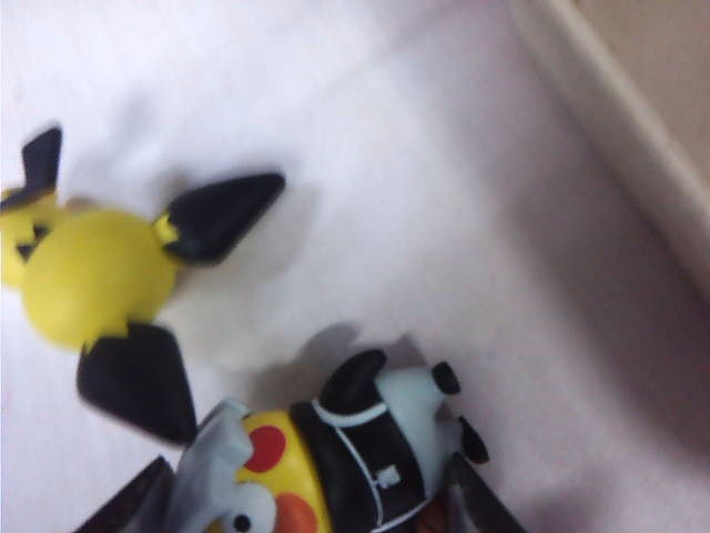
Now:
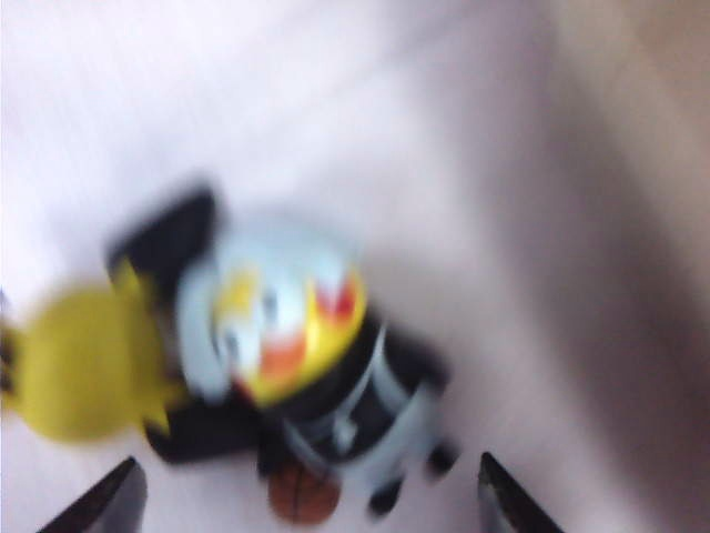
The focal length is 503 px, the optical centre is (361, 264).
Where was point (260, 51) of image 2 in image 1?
out of view
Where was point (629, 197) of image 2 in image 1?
[604, 104]
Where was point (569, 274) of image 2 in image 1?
[546, 188]
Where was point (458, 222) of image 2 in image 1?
[433, 146]
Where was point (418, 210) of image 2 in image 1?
[393, 137]
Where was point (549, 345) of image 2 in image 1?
[528, 259]
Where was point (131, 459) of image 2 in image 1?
on the gripper
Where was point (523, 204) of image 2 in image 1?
[496, 122]
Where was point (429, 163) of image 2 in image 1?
[401, 91]
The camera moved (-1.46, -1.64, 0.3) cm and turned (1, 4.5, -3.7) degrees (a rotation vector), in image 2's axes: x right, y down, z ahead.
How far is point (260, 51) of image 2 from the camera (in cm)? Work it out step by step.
Match in image 1: out of view, so can't triangulate
Depth ~ 13.6 cm
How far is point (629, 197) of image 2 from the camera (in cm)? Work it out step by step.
Match in image 1: (604, 104)
Lens distortion: small
Corrected for the turn = (604, 104) rotated by (-1, -4.5, 3.7) degrees = (565, 133)
Parallax in x = 565 - 629 = -64 px
Pixels from centre = 565 - 361 = 204 px
Depth = (focal length * move right - pixels from centre * move ahead) / parallax = (503 * (-1.46) - 204 * 0.3) / (-64) = (-734.38 - 61.2) / (-64) = -795.58 / (-64) = 12.4 cm
